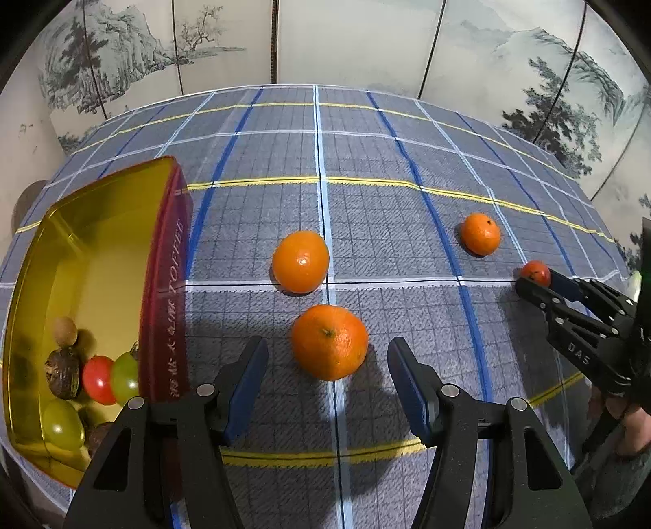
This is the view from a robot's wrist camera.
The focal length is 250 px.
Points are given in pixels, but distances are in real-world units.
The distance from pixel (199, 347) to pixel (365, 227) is 151 mm.
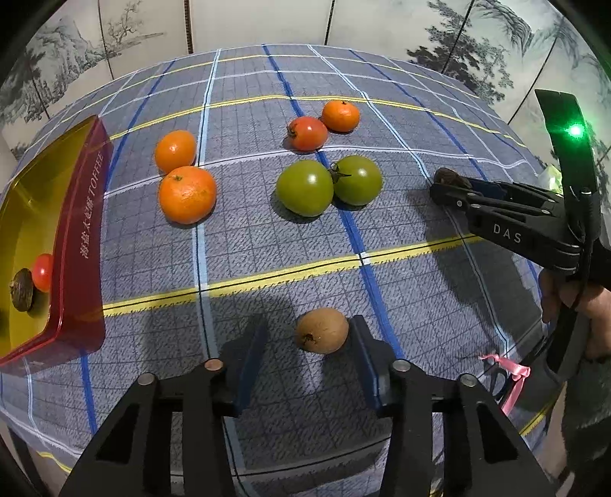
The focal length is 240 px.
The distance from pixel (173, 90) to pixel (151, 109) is 57 mm.
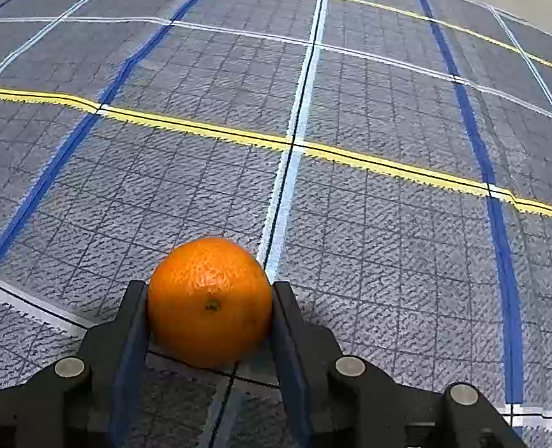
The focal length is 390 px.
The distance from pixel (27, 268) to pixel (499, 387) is 186 mm.
